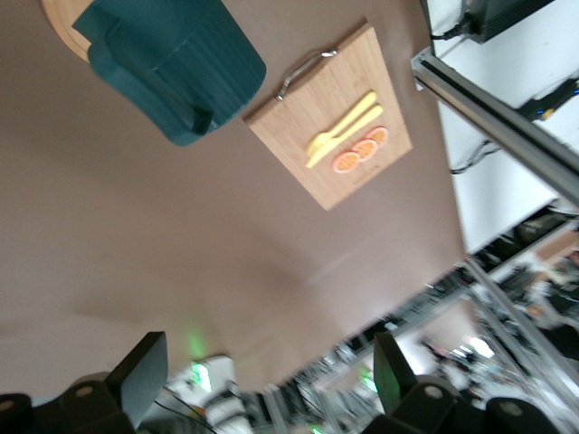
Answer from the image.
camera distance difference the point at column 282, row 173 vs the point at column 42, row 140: 23.5 cm
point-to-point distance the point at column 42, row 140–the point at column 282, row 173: 38.5 cm
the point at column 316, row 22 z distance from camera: 49.4 cm
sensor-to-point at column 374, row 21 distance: 53.3 cm
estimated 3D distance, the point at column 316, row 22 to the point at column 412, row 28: 18.5 cm
